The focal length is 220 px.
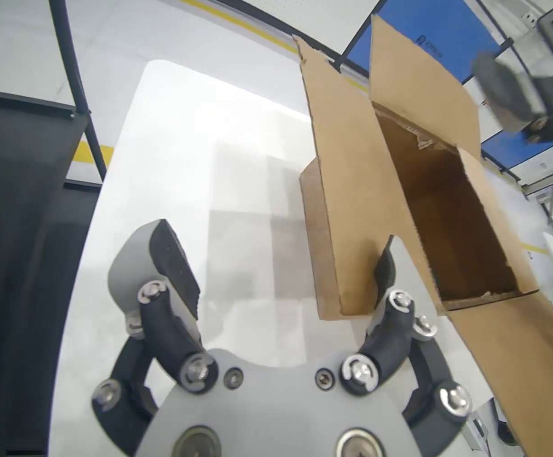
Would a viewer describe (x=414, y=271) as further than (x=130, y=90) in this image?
No

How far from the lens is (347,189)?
148 millimetres

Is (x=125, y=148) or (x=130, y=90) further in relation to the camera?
(x=130, y=90)

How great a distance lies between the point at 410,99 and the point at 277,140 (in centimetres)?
21.0

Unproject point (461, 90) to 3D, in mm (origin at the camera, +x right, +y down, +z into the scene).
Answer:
(315, -235, 338)

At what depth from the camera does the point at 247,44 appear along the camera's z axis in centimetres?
162.3

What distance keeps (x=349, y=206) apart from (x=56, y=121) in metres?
0.680

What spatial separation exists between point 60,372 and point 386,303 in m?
0.253

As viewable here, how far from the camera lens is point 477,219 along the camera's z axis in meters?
0.329

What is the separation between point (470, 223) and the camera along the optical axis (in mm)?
339

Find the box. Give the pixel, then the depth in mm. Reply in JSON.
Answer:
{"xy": [436, 204], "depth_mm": 393}

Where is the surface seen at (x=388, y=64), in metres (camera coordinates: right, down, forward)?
(0.142, -0.209, 0.260)

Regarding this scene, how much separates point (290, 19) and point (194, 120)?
2.213m

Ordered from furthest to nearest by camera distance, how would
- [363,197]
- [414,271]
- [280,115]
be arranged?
[280,115] → [363,197] → [414,271]

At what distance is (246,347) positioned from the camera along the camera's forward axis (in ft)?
0.782

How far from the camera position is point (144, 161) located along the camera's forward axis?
26.6 centimetres

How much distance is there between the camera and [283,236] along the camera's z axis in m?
0.317

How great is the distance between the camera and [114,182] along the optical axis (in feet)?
0.791
